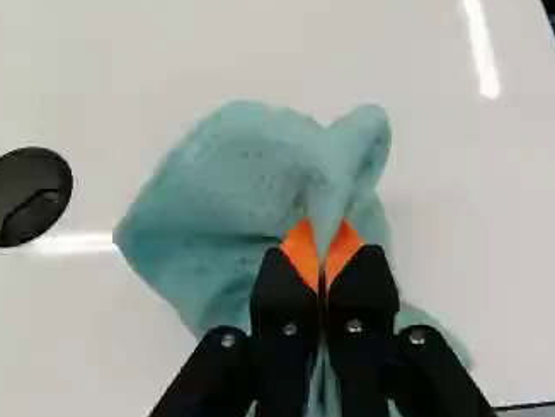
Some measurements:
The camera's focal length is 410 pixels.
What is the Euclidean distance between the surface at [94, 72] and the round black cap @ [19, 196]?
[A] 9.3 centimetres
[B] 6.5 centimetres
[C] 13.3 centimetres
C
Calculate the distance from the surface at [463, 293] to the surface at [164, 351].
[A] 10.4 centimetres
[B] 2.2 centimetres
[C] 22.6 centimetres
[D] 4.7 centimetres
C
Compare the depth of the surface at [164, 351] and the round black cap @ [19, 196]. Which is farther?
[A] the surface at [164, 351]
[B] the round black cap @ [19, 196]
B
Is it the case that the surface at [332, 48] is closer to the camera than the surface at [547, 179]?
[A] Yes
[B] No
B
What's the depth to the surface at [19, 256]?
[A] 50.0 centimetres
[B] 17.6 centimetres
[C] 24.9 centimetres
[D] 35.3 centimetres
D
